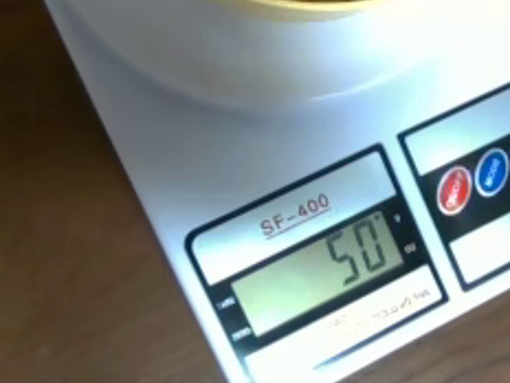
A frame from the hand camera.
the display width (real) (inches) = 0.7
lens-to-scale distance (inches) = 8.9
